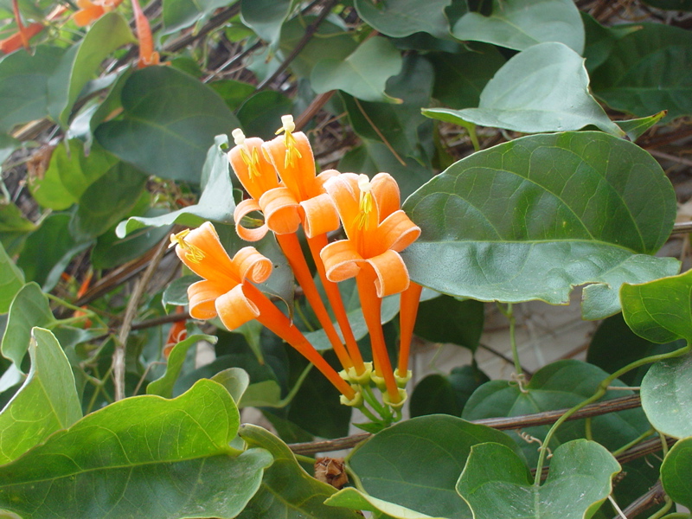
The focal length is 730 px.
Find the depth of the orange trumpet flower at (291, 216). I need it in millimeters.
192 mm
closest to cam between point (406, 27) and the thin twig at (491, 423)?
the thin twig at (491, 423)
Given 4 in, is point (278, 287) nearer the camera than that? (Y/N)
N
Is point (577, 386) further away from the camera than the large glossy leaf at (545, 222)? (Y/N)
Y
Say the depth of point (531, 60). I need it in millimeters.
234 mm
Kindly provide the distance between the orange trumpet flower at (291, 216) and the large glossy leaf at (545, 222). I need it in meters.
0.068 m
